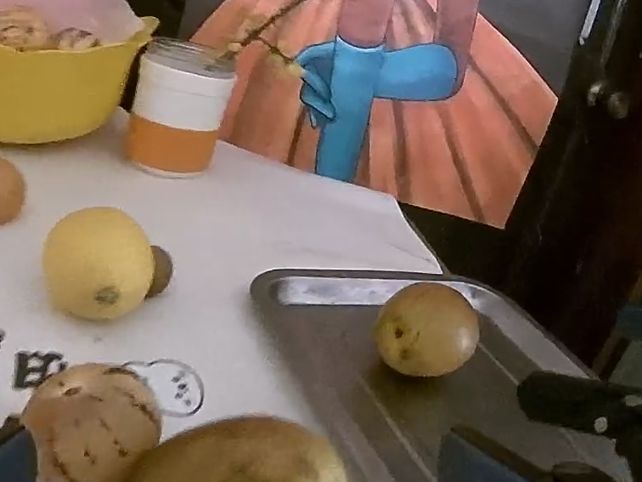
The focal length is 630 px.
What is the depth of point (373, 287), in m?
0.416
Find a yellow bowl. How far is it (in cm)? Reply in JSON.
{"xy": [29, 97], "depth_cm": 44.3}
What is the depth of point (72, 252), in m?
0.290
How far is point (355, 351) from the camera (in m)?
0.352
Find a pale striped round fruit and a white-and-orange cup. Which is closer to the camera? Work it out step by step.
Pale striped round fruit: pixel (92, 437), depth: about 19.4 cm
White-and-orange cup: pixel (177, 122), depth: about 50.2 cm
Compare the depths: 19.4 < 50.2
Closer: pale striped round fruit
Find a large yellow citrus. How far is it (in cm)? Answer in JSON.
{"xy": [98, 263], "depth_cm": 28.9}
